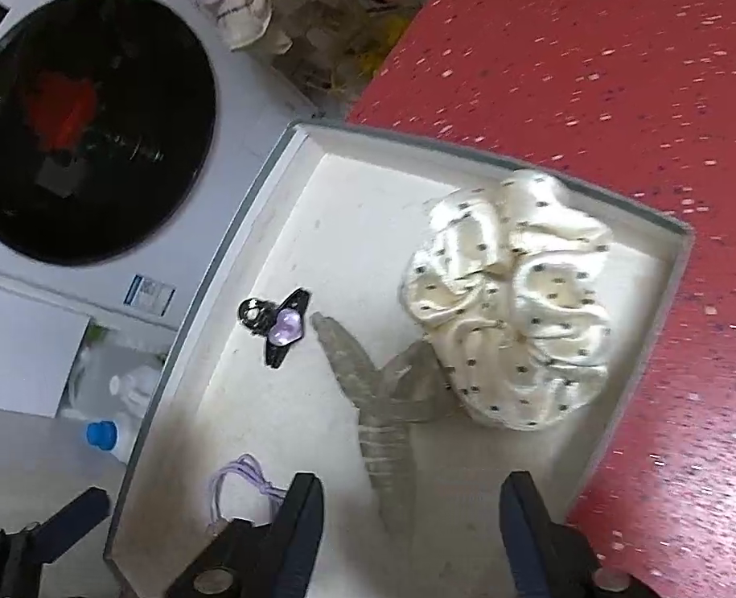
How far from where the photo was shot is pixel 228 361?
0.918ft

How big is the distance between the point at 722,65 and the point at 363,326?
0.239m

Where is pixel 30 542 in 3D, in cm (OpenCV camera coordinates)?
(-17.9, 11.7, 18.9)

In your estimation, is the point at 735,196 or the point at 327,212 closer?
the point at 735,196

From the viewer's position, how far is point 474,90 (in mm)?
258

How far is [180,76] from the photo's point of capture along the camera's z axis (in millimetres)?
811

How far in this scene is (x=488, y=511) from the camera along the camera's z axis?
0.185 meters

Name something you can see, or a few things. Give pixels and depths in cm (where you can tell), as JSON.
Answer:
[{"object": "scrunchie", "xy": [511, 320]}, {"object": "red table", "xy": [704, 95], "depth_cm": 19.2}]

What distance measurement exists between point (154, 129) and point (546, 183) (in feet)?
2.787

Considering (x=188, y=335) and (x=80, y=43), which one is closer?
(x=188, y=335)

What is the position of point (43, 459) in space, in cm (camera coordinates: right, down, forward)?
(-61.2, 27.0, 73.9)

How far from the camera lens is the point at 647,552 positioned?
15.2 cm

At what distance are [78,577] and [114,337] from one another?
1.677 feet

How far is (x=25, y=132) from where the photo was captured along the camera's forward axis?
24.73 inches

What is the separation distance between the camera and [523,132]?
0.236 metres

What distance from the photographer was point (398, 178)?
25.8cm

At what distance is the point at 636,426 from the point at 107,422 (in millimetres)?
952

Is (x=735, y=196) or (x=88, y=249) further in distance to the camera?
(x=88, y=249)
